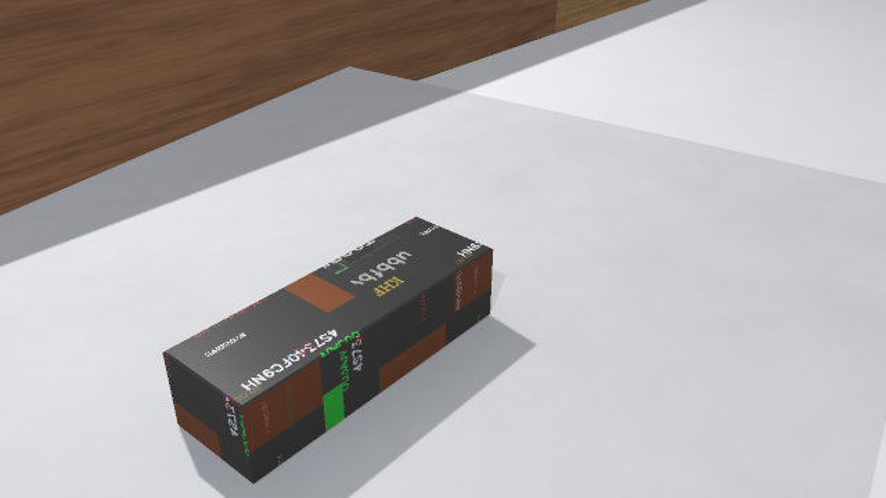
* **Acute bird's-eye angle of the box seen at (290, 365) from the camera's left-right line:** 50°
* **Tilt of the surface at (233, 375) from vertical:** 90°
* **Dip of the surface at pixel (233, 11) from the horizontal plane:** 90°
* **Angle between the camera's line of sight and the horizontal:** 31°
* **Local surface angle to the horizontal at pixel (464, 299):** 90°
